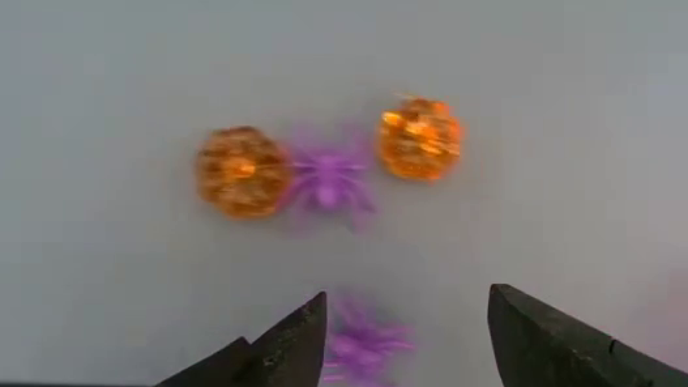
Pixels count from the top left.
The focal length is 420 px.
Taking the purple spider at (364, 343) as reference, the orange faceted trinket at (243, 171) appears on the left side in the photo.
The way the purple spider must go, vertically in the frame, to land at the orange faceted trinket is up.
